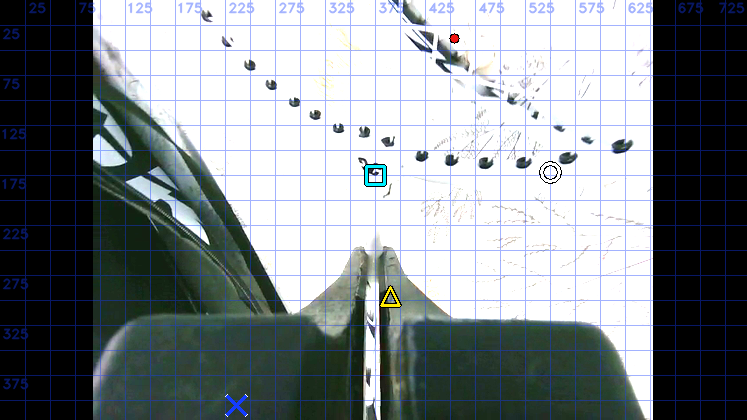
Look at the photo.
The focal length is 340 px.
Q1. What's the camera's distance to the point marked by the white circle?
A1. 0.103m

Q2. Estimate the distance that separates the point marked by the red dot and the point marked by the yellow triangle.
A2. 0.103m

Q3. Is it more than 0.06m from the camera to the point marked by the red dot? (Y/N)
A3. Y

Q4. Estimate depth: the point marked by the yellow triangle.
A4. 0.091m

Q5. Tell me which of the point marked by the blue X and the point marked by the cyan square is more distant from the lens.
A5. the point marked by the cyan square

